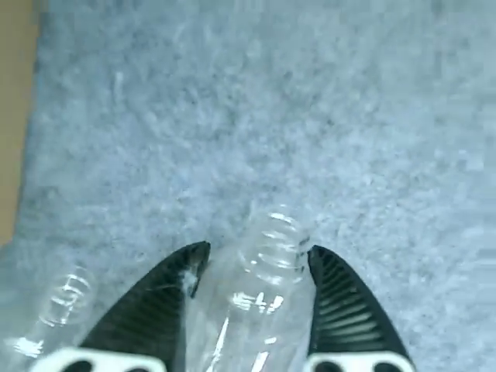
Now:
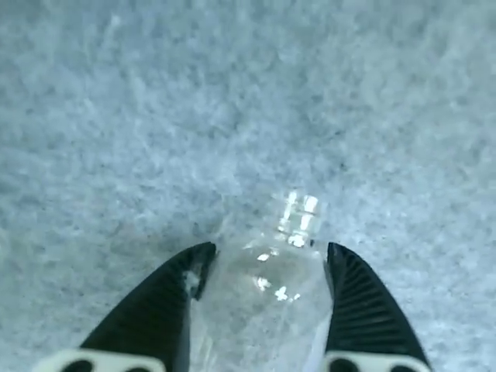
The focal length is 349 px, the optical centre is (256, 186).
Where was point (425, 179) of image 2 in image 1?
[402, 108]
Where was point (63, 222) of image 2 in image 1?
[128, 253]
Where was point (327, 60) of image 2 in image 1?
[284, 45]
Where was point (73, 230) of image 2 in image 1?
[138, 257]
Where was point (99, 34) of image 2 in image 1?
[111, 92]
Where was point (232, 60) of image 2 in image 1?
[213, 72]
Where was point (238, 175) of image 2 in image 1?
[250, 162]
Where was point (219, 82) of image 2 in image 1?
[211, 93]
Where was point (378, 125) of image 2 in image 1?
[345, 79]
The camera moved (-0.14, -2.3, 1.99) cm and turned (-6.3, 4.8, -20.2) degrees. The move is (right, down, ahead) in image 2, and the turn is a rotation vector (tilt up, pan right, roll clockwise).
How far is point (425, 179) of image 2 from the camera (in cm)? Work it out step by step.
In image 1: (402, 108)
Lens distortion: small
Without the rotation = (402, 108) rotated by (6.3, -4.8, 20.2) degrees = (396, 121)
Disparity in y = 121 - 179 = -58 px
Pixels from centre = 121 - 186 = -65 px
Depth = (focal length × move down - pixels from centre × move ahead) / disparity = (349 × (-2.3) - (-65) × 1.99) / (-58) = (-802.7 - (-129.35)) / (-58) = -673.35 / (-58) = 11.6 cm
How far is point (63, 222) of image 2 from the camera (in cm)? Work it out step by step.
In image 1: (128, 253)
Lens distortion: small
Without the rotation = (128, 253) rotated by (6.3, -4.8, 20.2) degrees = (86, 162)
Disparity in y = 162 - 222 = -60 px
Pixels from centre = 162 - 186 = -24 px
Depth = (focal length × move down - pixels from centre × move ahead) / disparity = (349 × (-2.3) - (-24) × 1.99) / (-60) = (-802.7 - (-47.76)) / (-60) = -754.94 / (-60) = 12.6 cm
